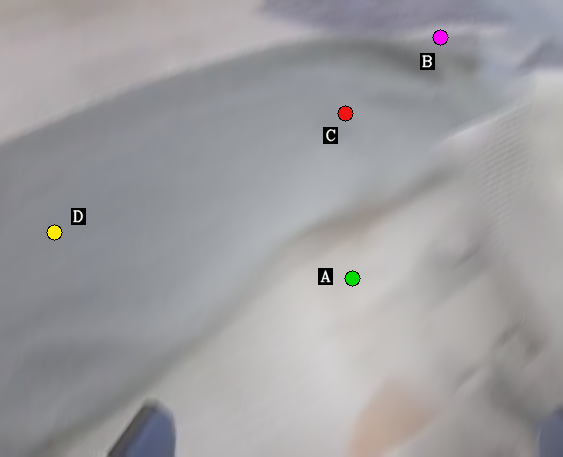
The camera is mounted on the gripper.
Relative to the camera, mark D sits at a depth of 299mm.
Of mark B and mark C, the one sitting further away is mark B.
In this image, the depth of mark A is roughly 322mm.
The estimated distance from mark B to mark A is 269mm.
